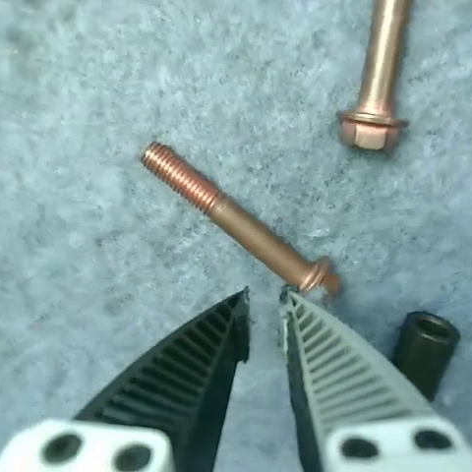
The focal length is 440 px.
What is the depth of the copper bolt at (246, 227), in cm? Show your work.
Actual span ≈ 7.6 cm
Edges: (142, 154), (337, 292)
Span in pixels = √((337 − 142)² + (292 − 154)²) = 239 px
Distance from the camera = focal length × actual span ÷ span in pixels = 440 × 7.6 ÷ 239 = 14.0 cm
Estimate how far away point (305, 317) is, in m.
0.112
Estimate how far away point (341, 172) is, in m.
0.143
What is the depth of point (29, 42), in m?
0.138
